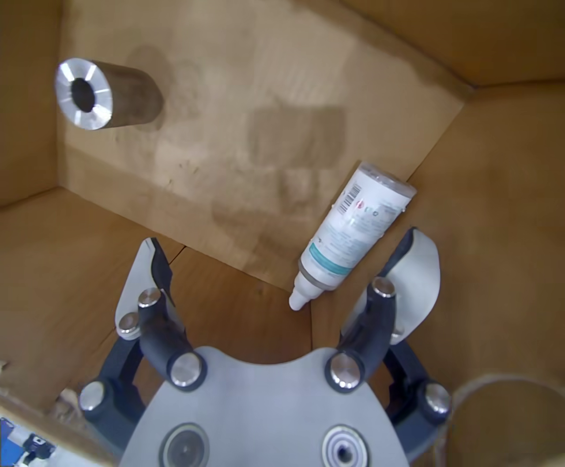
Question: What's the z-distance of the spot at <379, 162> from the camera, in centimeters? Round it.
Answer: 15 cm

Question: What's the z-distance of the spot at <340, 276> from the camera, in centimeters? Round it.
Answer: 16 cm

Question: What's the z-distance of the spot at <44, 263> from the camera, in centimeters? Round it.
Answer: 14 cm

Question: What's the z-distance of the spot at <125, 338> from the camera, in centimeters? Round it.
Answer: 7 cm

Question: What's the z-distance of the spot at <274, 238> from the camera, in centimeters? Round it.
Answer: 19 cm

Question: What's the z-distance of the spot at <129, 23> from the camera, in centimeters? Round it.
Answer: 13 cm

